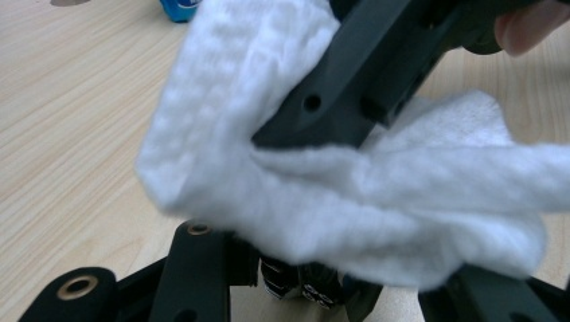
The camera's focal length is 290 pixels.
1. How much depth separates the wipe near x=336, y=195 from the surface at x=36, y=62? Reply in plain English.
Taking the wipe near x=336, y=195 as the reference, the surface at x=36, y=62 is farther away by 17.8 cm.
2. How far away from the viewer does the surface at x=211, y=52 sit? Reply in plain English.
The depth of the surface at x=211, y=52 is 4.9 cm.
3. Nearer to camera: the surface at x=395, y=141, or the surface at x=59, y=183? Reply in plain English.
Of the surface at x=395, y=141 and the surface at x=59, y=183, the one in front from the camera's view is the surface at x=395, y=141.
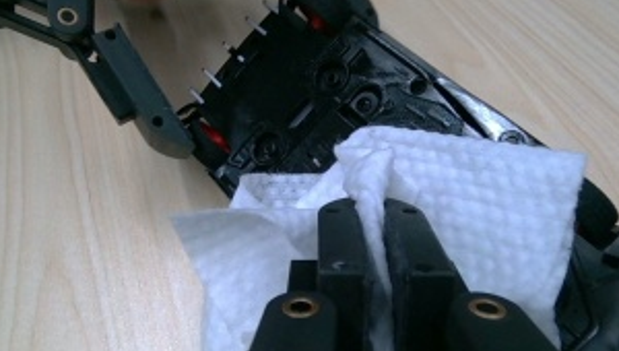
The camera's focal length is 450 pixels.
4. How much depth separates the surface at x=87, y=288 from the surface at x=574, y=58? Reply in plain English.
Taking the surface at x=87, y=288 as the reference, the surface at x=574, y=58 is farther away by 5.2 cm.
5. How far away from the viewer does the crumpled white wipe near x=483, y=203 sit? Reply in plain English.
The depth of the crumpled white wipe near x=483, y=203 is 9.4 cm.
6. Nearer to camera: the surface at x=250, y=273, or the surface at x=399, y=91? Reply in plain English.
Of the surface at x=250, y=273 and the surface at x=399, y=91, the one in front from the camera's view is the surface at x=250, y=273.
